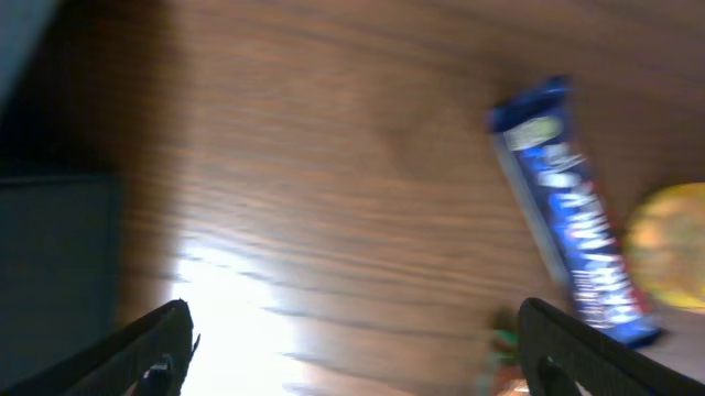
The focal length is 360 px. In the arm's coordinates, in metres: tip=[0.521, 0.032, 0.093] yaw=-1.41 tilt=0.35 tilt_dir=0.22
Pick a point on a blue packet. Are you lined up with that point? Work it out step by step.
Blue packet: at (542, 160)
Where the gripper would land: (354, 246)
Error right in the image ≈ 0.087 m
Error up in the image ≈ 0.047 m
Image right, in the arm's axes = (cos(yaw), sin(yaw)) = (cos(-1.41), sin(-1.41)) = (0.160, -0.987)
Image up, in the arm's axes = (-sin(yaw), cos(yaw)) = (0.987, 0.160)
Move = error right × image right + error up × image up = 0.087 × (0.160, -0.987) + 0.047 × (0.987, 0.160) = (0.060, -0.078) m
Goal = tip + move = (0.521, 0.032) + (0.060, -0.078) = (0.581, -0.046) m
Distance to move = √(0.060² + (-0.078)²) = 0.098 m
Lined up (within 0.02 m)? 0.098 ≥ 0.02, so no
